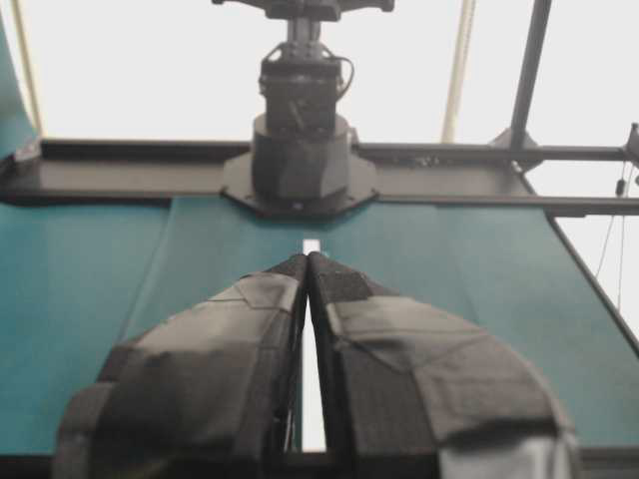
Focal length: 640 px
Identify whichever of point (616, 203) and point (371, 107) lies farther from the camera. Point (371, 107)
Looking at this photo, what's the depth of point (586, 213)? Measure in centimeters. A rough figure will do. 81 centimeters
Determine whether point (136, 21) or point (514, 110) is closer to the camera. Point (514, 110)
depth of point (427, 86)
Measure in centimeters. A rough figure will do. 154 centimeters
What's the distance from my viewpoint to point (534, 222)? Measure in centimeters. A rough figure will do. 78 centimeters
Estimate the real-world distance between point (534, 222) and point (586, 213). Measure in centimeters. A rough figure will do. 8 centimeters
